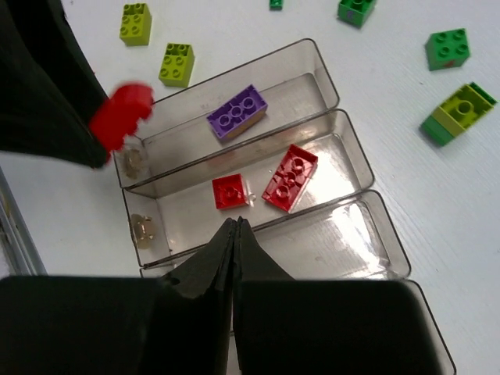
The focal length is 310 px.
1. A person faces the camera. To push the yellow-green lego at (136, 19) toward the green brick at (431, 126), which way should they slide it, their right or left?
left
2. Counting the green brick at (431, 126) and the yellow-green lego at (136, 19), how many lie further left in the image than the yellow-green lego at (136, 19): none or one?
none
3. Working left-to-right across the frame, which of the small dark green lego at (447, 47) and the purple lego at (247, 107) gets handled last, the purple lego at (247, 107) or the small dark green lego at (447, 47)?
the small dark green lego
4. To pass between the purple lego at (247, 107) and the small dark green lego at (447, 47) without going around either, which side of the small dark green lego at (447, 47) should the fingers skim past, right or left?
left
